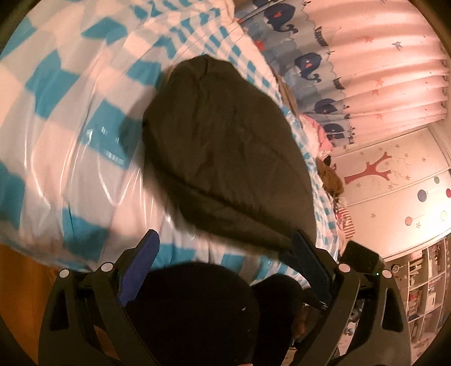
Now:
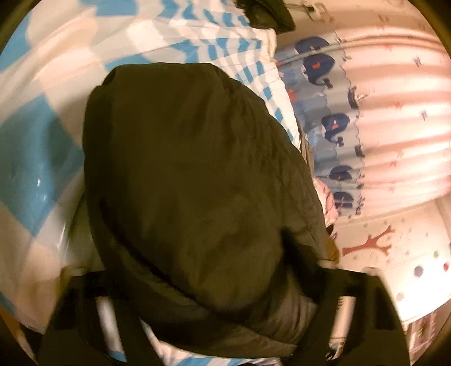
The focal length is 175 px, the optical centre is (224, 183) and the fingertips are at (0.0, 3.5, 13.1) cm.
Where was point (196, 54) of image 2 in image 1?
[172, 43]
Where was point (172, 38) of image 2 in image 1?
[151, 38]
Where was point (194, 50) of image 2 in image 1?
[169, 41]
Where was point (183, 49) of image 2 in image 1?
[163, 44]
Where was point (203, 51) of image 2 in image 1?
[176, 39]
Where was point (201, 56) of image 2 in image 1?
[175, 43]
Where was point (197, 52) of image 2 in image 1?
[172, 41]
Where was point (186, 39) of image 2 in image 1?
[161, 35]
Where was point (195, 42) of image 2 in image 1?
[167, 34]
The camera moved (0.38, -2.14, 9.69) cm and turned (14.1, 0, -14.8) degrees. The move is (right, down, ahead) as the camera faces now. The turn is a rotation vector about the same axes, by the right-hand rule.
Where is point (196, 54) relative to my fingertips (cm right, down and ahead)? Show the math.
In image 1: (172, 43)
Lens distortion: too large to triangulate
Depth by eye ≈ 19.4 cm
Right of the camera ≈ -3.9 cm
Down from the camera ≈ -18.1 cm
Offset = (right, down, depth) - fingertips = (-3.9, -18.1, 19.4) - (0.0, 3.5, 13.1) = (-3.9, -21.6, 6.3) cm
Would closing now pinch that exact spot? no
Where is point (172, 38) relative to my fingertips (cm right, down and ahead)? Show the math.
In image 1: (151, 38)
Lens distortion: too large to triangulate
Depth by eye ≈ 14.6 cm
Right of the camera ≈ -6.1 cm
Down from the camera ≈ -17.0 cm
Offset = (right, down, depth) - fingertips = (-6.1, -17.0, 14.6) - (0.0, 3.5, 13.1) = (-6.1, -20.5, 1.5) cm
Would closing now pinch that exact spot? no
